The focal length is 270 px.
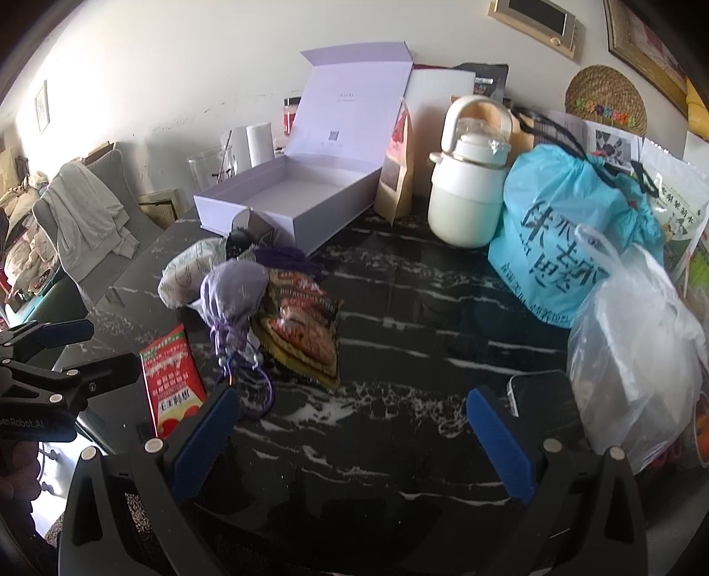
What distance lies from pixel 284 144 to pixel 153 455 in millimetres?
740

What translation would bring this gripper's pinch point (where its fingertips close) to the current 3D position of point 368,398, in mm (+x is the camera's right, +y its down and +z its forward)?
(11, 33, 70)

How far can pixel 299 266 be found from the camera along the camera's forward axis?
0.262 m

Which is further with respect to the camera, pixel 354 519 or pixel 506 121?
pixel 506 121

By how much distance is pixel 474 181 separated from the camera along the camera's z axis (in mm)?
262

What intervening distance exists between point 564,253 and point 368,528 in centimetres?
26.1

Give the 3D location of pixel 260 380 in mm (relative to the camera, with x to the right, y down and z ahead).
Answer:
(-76, 61, 208)

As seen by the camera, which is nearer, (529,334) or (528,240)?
(528,240)

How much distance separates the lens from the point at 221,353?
0.189 meters

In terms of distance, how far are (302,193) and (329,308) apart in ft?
1.032

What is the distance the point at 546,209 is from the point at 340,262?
0.228 meters

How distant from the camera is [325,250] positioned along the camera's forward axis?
333mm

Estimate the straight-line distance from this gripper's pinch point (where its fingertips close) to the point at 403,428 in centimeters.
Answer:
8.2

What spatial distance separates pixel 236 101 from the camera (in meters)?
0.577

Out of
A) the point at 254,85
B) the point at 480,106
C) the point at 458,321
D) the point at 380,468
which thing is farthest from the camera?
the point at 254,85

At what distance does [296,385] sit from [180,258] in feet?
0.667

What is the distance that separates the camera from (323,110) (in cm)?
42.2

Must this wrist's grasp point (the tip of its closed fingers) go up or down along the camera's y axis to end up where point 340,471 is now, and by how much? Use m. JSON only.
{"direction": "down", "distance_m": 0.075}

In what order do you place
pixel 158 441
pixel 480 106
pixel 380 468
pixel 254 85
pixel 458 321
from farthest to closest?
pixel 254 85 > pixel 480 106 > pixel 458 321 > pixel 380 468 > pixel 158 441

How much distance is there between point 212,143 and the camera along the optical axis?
0.682m

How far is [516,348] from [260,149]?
1.828ft

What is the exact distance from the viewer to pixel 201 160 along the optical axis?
13.64 inches

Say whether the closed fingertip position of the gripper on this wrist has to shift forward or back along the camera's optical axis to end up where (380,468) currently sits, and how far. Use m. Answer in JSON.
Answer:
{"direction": "forward", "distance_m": 0.031}

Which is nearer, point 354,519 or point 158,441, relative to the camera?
point 158,441

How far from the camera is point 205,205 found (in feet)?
1.140

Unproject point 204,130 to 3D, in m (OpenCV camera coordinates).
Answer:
(-0.480, -0.572, 0.648)

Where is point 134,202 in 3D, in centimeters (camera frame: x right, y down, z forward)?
(-85.5, -40.6, 75.0)
